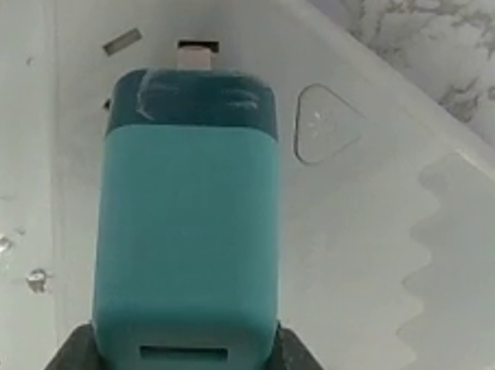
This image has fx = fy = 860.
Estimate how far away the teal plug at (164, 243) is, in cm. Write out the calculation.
True span ≈ 3.0 cm
Endpoints: (97, 243), (277, 243)
Span in pixels = 277 - 97 = 180 px
Depth = focal length · true span / span in pixels = 860 · 3.0 / 180 = 14.3 cm
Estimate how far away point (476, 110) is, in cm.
21.7
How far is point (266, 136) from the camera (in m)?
0.156
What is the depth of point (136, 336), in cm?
13.4
